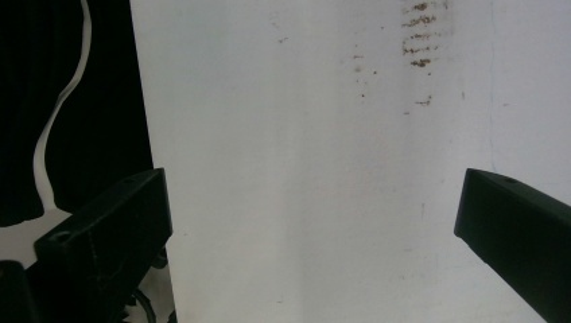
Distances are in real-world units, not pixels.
| est. distance point column 228, row 179 to point column 366, row 66 | 16 cm |
| est. distance point column 399, row 213 to point column 217, row 205 | 17 cm |
| est. distance point column 399, row 35 to point column 261, row 260 | 23 cm |
| depth to point column 261, row 260 | 27 cm |
| lens-to-point column 366, row 66 distance | 25 cm |
| depth of point column 399, row 213 | 27 cm |
| measured depth of point column 217, row 205 | 26 cm |
